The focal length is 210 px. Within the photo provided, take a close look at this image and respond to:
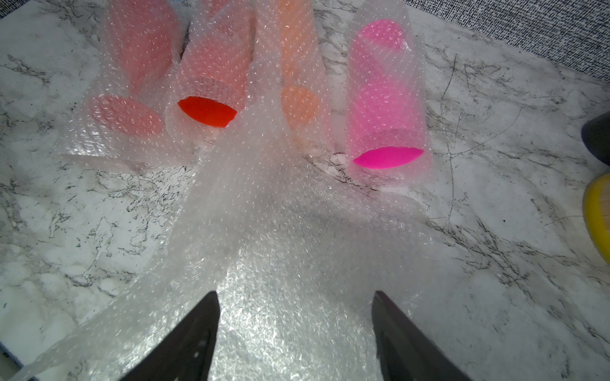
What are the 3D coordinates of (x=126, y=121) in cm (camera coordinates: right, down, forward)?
(-18.6, -6.4, 23.3)

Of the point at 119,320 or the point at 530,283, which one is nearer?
the point at 119,320

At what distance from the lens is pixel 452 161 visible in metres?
0.308

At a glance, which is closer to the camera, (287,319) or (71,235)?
(287,319)

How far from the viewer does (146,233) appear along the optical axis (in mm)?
256

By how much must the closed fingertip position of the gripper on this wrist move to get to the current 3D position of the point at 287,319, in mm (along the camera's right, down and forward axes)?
(-11, 84, 132)

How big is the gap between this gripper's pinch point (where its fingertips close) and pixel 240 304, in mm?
165

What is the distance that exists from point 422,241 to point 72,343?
0.393 m

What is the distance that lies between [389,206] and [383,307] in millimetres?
213

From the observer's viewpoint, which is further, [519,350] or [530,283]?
[530,283]

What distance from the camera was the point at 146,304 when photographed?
0.228 meters

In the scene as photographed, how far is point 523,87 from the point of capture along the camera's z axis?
36.9 cm

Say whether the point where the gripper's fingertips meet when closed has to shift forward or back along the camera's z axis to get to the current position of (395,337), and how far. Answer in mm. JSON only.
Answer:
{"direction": "back", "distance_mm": 19}

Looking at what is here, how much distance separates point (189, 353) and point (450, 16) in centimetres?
58.4

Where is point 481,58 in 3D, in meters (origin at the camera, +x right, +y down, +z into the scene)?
(0.336, -0.213, 0.387)

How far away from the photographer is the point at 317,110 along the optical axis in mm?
258

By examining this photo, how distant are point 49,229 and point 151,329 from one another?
6.81 inches

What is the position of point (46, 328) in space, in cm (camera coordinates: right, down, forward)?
(-25.7, 13.9, 21.9)

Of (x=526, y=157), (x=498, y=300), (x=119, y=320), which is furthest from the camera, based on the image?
(x=526, y=157)

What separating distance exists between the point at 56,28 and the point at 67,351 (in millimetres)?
491

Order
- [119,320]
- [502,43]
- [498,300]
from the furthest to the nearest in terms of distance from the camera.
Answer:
1. [502,43]
2. [498,300]
3. [119,320]

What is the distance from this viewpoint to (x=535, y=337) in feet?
0.756

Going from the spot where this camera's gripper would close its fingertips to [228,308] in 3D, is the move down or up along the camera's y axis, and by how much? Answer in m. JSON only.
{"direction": "down", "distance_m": 0.073}

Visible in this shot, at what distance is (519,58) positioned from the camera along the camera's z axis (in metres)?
0.388

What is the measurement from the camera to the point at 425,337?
0.069 metres

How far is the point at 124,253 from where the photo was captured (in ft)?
0.809

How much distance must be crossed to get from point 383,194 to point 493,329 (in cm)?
17.5
